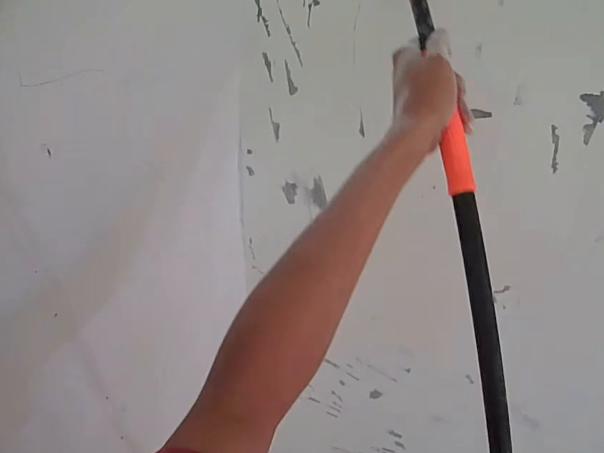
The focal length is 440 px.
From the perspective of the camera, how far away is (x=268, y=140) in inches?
26.52

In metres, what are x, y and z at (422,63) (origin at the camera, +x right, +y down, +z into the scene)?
(0.105, -0.148, 0.367)

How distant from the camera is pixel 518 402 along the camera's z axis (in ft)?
2.333

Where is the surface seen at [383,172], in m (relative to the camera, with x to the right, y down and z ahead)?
(0.066, -0.044, 0.352)

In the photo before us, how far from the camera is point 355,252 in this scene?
1.153 ft

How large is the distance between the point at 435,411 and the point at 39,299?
775 mm

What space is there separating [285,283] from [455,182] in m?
0.177

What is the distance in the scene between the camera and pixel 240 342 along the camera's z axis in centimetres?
33.6

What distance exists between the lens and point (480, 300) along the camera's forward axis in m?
0.361

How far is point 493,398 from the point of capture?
13.38 inches

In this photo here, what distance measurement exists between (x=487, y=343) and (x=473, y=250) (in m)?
0.084

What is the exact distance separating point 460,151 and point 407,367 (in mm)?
562

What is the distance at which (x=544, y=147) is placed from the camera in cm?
48.0

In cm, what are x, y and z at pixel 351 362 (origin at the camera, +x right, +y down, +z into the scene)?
(9.8, 28.1, 88.1)

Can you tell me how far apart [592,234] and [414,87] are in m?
0.341

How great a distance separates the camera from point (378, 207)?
0.357 meters

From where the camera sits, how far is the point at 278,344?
1.099ft
